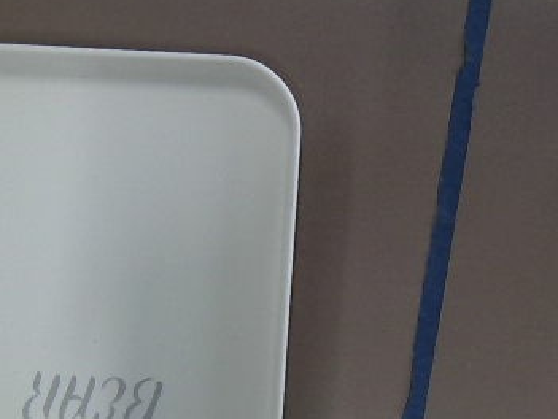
From the camera, how far is point (361, 349) (cm)? Round it.
=> 33 cm.
How far is point (143, 161) from where the picture was taken (cm)? Round it.
=> 35 cm.
Is point (390, 54) less than 50 cm away from where the picture was taken? Yes or no?
=> Yes.
